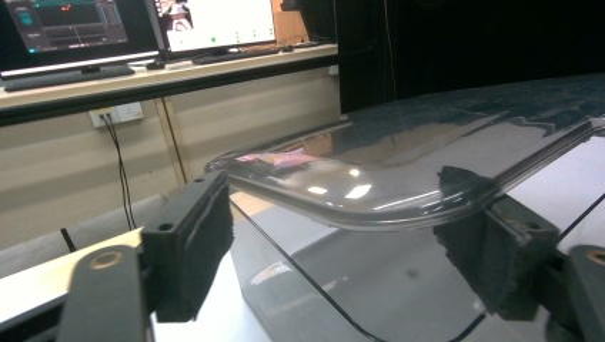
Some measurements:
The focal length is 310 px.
the surface at (146, 44) depth from viewpoint ... 1.44 metres
the surface at (159, 111) camera distance ... 1.25 metres
more distant of the surface at (334, 255) / the surface at (239, 120) ... The surface at (239, 120)
the surface at (397, 44) depth estimate ... 1.30 metres
